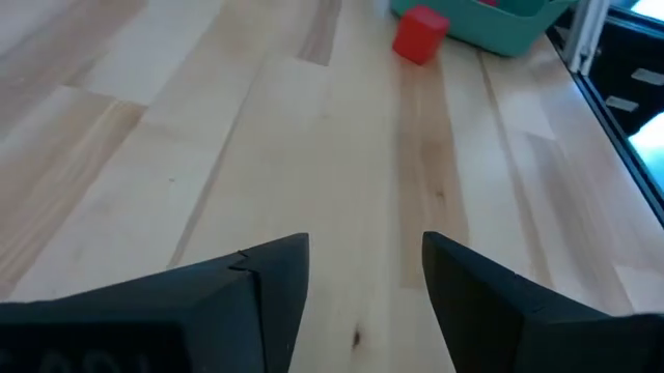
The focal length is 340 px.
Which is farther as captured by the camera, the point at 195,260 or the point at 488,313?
the point at 195,260

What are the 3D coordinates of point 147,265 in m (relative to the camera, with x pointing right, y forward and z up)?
(-0.072, 0.128, -0.029)

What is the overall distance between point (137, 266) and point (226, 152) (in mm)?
68

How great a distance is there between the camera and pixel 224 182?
158 mm

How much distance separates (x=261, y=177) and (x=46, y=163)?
0.092 metres

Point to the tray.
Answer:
(488,24)

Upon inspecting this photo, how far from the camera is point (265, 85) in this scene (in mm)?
208

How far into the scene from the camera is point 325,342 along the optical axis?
0.126 metres

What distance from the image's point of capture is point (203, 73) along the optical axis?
0.666 ft

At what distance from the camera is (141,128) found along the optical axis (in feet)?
0.548

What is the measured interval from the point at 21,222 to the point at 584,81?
429 millimetres

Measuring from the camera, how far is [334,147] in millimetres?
190

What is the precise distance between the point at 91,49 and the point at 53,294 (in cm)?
14.9

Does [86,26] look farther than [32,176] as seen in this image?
Yes

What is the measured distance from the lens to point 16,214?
128 mm

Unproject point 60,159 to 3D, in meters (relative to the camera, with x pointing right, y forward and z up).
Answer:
(-0.121, 0.147, 0.014)

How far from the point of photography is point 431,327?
13.8 cm

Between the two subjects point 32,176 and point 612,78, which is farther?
point 612,78
